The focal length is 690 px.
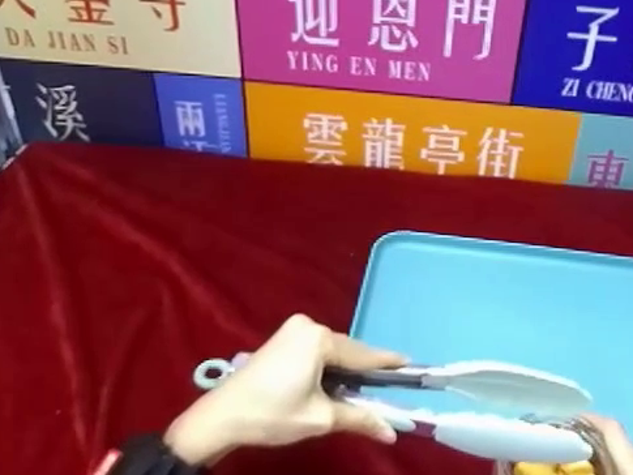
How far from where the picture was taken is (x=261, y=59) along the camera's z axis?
762 mm

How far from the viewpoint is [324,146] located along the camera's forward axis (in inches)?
31.83

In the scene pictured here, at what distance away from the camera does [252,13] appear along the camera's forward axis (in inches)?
28.81

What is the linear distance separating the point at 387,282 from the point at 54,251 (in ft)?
1.02

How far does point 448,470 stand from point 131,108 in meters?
0.55

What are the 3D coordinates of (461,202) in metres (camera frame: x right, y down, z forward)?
(0.158, -0.038, 0.736)

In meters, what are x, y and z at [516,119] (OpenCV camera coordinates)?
(0.225, -0.133, 0.747)

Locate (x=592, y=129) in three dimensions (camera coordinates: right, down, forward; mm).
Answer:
(312, -122, 738)

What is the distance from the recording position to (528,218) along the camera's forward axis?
27.76 inches

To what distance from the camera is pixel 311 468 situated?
1.627ft

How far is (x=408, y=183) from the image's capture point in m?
0.77

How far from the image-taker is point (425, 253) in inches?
25.62

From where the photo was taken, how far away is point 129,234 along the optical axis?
27.62 inches

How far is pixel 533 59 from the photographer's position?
698 mm

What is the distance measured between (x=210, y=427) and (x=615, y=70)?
21.73 inches

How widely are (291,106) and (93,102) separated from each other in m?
0.23

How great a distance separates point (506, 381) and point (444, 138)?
404 mm
